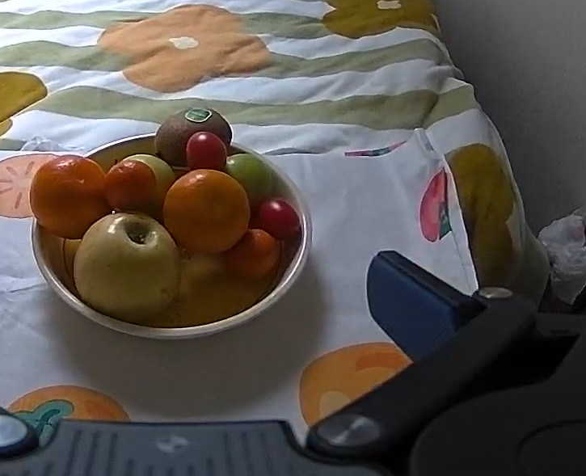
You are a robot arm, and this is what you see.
Question: How far back is the point at (410, 72) relative to the point at (284, 327), as seen by the camera? [metres] Leave out the unit.
Answer: 0.529

Question: Can you tell me which is farther away, the point at (213, 216) or the point at (301, 22)?
Answer: point at (301, 22)

Question: What's the length of the vector from the point at (410, 72) to the point at (301, 22)? [metres] Leave out the unit.
Answer: 0.262

Question: How far into the scene is the point at (255, 16), counting from the camera? [metres] Leave out the unit.
Answer: 1.082

Question: Estimate the real-world distance between the point at (513, 41) and the point at (255, 16). [metres] Leave out the unit.
Answer: 0.517

